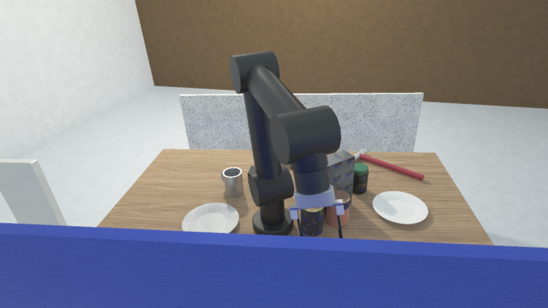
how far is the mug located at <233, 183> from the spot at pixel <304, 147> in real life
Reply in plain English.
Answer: Measured in 3D, the distance from the spot at pixel <304, 147> to the mug located at <233, 183> is 644 millimetres.
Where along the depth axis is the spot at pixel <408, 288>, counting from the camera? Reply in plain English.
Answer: The depth of the spot at pixel <408, 288> is 385 millimetres.
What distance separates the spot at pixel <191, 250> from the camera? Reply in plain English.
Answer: From where the picture was taken, the spot at pixel <191, 250> is about 396 millimetres away.
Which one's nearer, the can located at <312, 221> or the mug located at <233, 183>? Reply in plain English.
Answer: Depth-wise, of the can located at <312, 221> and the mug located at <233, 183>, the nearer is the can.
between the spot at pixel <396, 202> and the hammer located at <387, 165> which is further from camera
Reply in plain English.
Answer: Comparing how far the spot at pixel <396, 202> and the hammer located at <387, 165> are from the camera, the farther is the hammer located at <387, 165>.
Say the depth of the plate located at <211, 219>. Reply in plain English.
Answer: The distance from the camera to the plate located at <211, 219> is 1163 millimetres.
